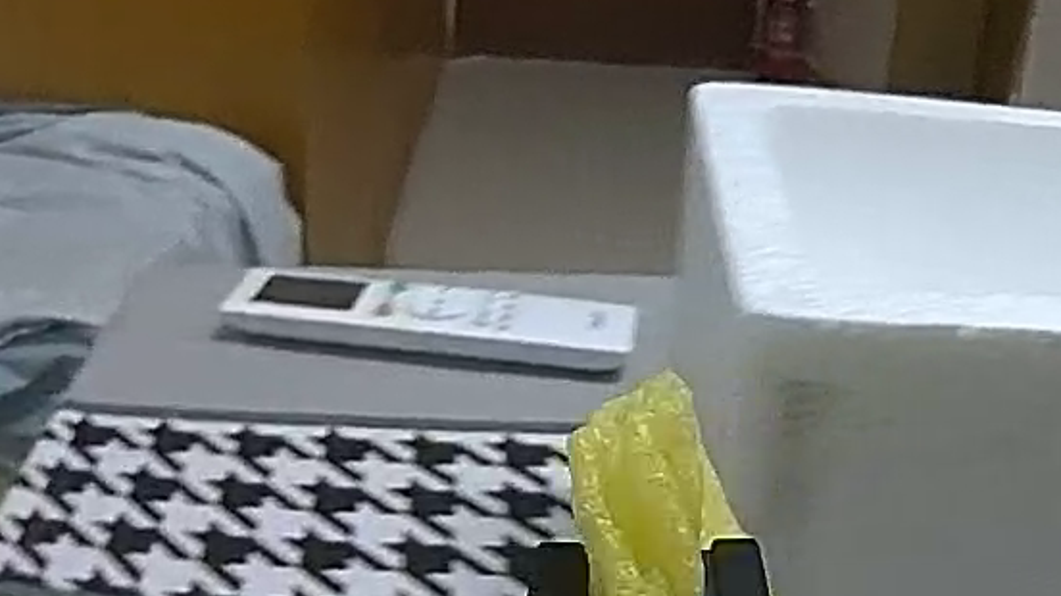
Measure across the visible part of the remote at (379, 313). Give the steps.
Real span ≈ 19.5 cm
Endpoints: (224, 296), (635, 343)
Apparent span = √((635 - 224)² + (343 - 296)²) = 414 px
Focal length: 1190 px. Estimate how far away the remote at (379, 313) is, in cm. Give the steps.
Depth = focal length × real span / apparent span = 1190 × 19.5 / 414 = 56.1 cm
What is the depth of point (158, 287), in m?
0.573
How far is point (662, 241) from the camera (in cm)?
266.3
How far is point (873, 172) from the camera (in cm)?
38.0
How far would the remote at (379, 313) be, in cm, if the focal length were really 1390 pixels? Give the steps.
Depth = focal length × real span / apparent span = 1390 × 19.5 / 414 = 65.5 cm
